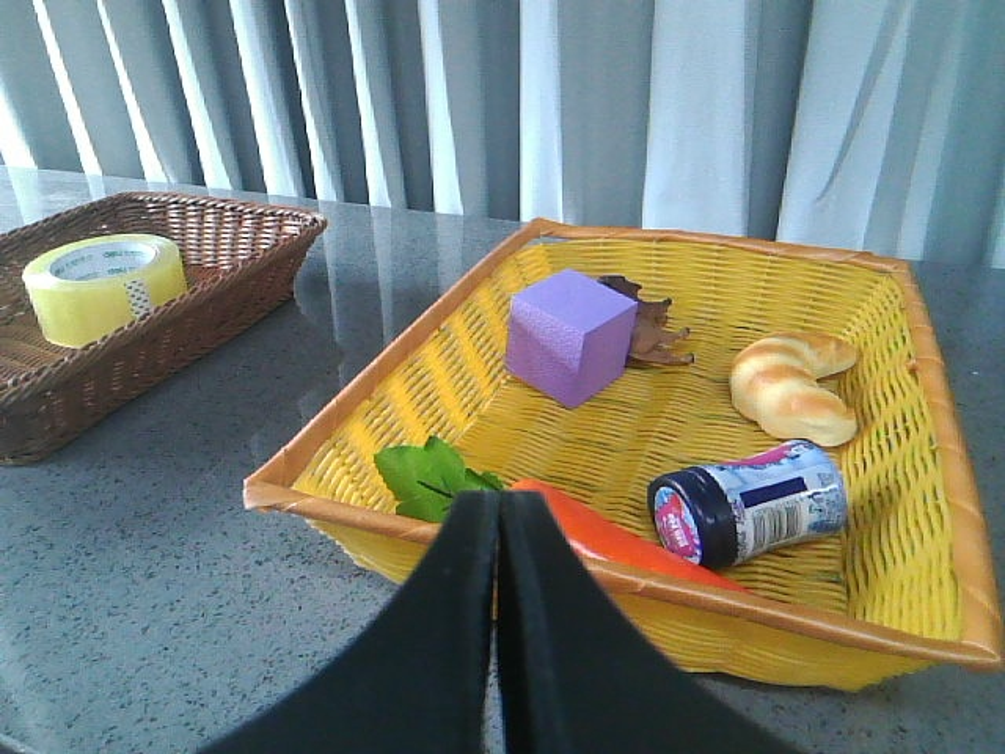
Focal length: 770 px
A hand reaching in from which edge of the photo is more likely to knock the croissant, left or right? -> right
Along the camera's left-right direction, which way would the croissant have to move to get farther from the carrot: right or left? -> right
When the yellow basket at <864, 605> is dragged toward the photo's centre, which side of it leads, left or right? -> left
